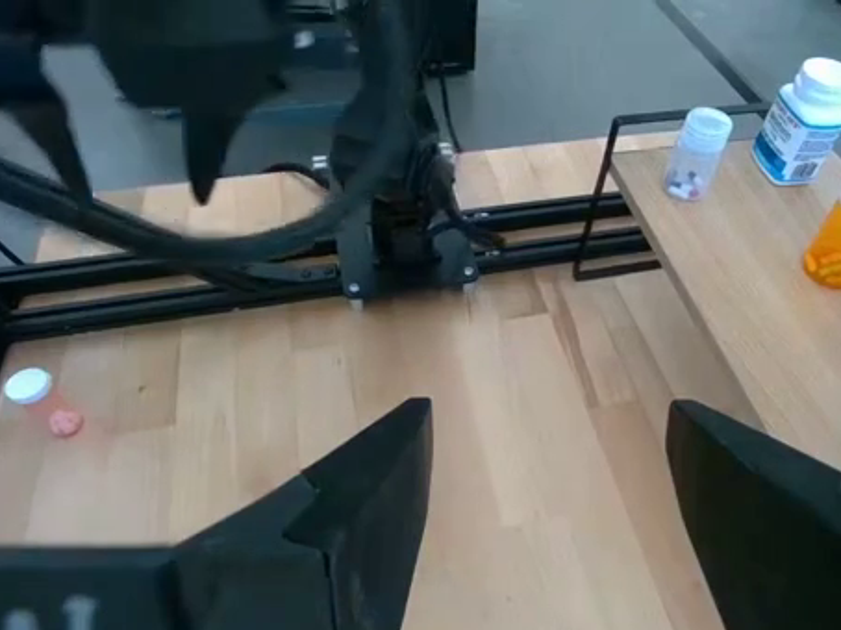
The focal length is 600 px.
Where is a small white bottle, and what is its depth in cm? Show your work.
Location: (697, 154)
Endpoints: (679, 197), (713, 110)
Size in the image = sqrt((713 - 679)^2 + (197 - 110)^2) = 93 px
True size: about 6.4 cm
Distance = focal length * true size / size in the image = 600 * 6.4 / 93 = 41.3 cm
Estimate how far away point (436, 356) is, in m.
0.533
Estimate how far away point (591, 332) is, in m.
0.559
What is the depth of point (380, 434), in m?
0.090
